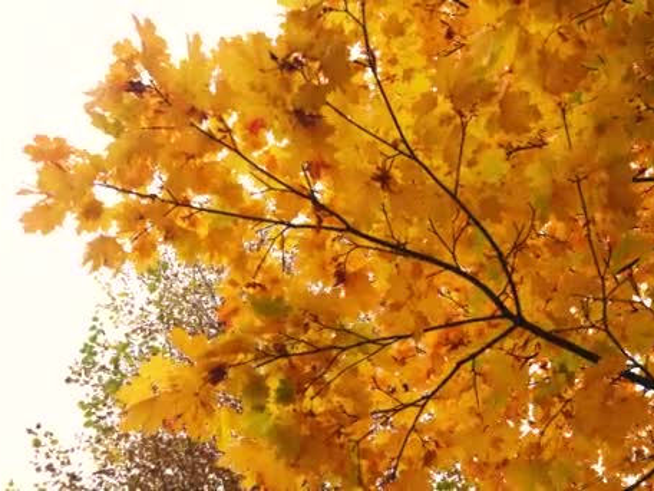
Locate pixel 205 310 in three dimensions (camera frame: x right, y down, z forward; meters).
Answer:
(-1.61, 0.87, 10.20)

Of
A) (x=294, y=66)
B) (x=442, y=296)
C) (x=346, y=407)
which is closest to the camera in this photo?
(x=294, y=66)

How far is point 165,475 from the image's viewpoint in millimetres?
9520

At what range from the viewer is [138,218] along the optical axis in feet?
6.28

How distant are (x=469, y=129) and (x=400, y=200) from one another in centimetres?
23

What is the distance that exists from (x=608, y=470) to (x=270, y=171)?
1.72m

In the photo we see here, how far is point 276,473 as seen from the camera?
1.87 metres

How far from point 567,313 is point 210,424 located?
92 cm

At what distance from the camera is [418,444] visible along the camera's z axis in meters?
2.24

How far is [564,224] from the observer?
7.00 ft

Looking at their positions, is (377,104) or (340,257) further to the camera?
(340,257)

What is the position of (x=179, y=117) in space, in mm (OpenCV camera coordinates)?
(-326, -285, 1710)

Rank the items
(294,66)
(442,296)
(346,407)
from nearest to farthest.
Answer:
(294,66) → (346,407) → (442,296)

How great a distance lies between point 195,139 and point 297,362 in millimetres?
571

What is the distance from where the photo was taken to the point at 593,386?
1.76 meters

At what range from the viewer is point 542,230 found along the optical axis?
2.32 meters

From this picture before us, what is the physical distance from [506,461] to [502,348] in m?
0.68

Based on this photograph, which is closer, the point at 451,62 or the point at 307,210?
the point at 451,62

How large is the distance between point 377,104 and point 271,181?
14.4 inches

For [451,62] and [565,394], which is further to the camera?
[565,394]

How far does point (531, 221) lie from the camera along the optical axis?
1764 mm

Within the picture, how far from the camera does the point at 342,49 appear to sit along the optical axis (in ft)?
5.23

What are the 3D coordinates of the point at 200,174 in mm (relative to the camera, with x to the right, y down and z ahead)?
(-306, -171, 1856)
